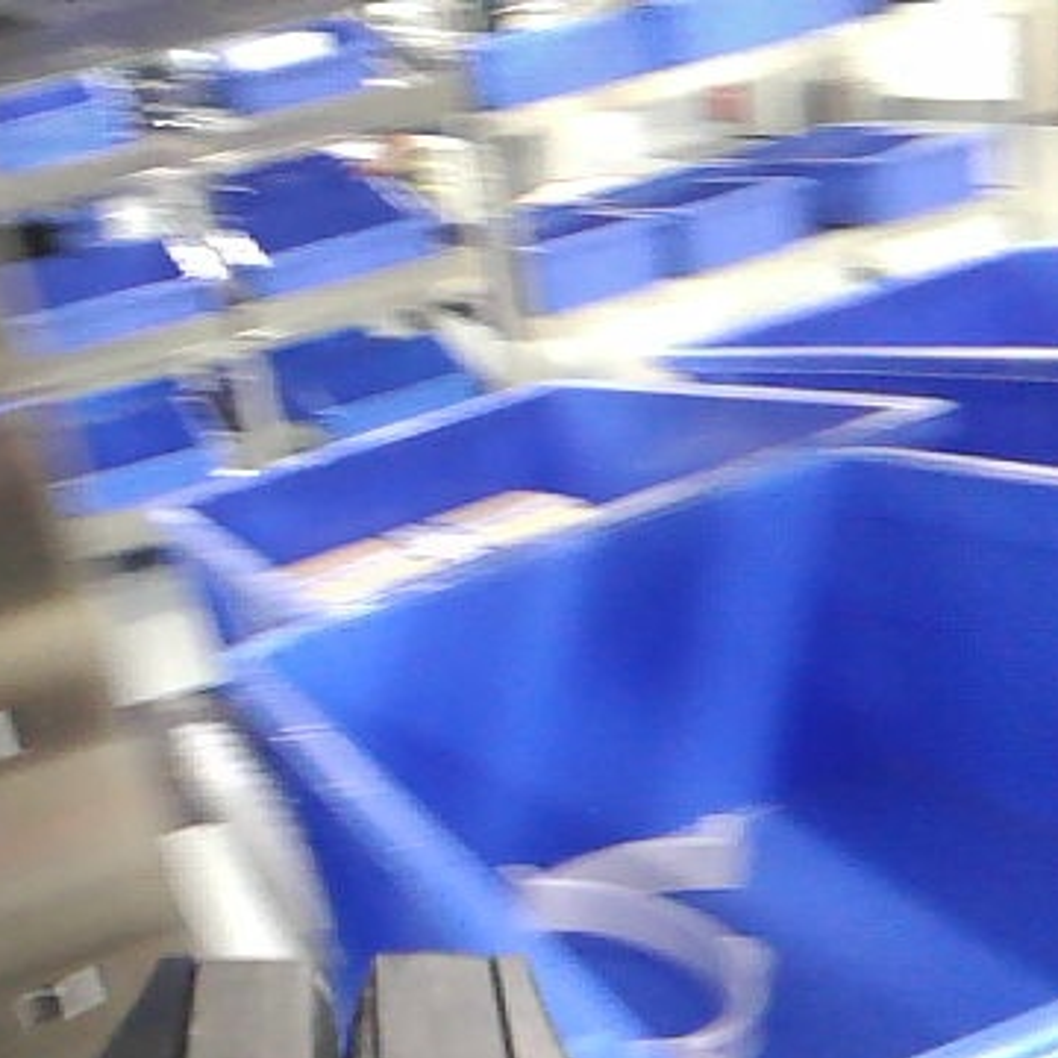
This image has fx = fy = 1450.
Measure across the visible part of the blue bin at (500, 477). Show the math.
True span ≈ 36.4 cm
Edge pixels: (188, 566), (799, 394)
Apparent span = sqrt((799 - 188)^2 + (566 - 394)^2) = 635 px
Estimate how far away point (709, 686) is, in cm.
69.0
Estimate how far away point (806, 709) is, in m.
0.705
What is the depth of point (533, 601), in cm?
65.6
